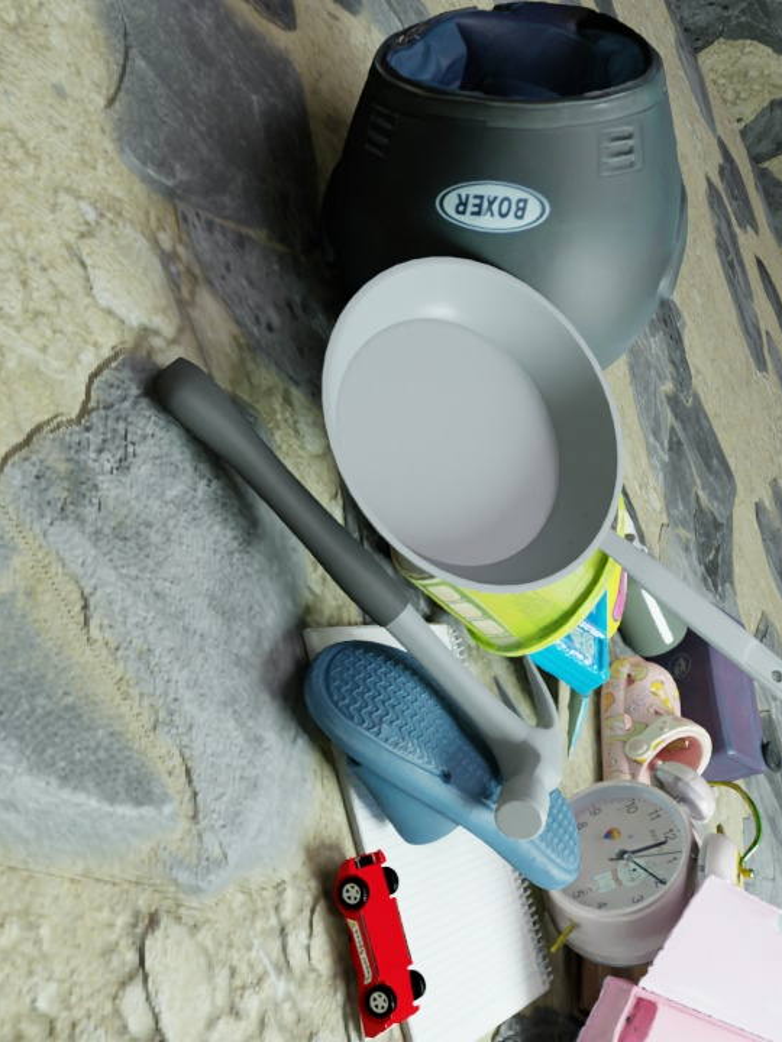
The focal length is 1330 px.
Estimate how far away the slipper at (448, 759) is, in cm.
75.7
